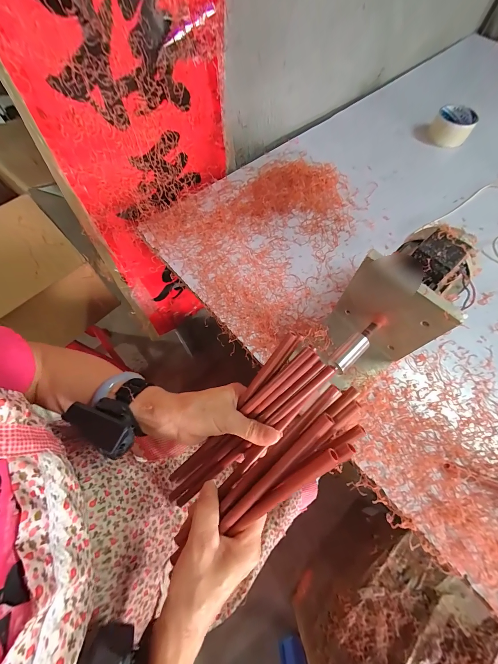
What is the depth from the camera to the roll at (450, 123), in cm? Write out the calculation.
Opposite edges: (464, 105), (438, 146)
Real span across the view ≈ 11.0 cm
Apparent span = √((464 − 438)² + (146 − 105)²) = 49 px
Focal length ≈ 260 px
Distance from the camera = focal length × real span / apparent span = 260 × 11.0 / 49 = 58.4 cm
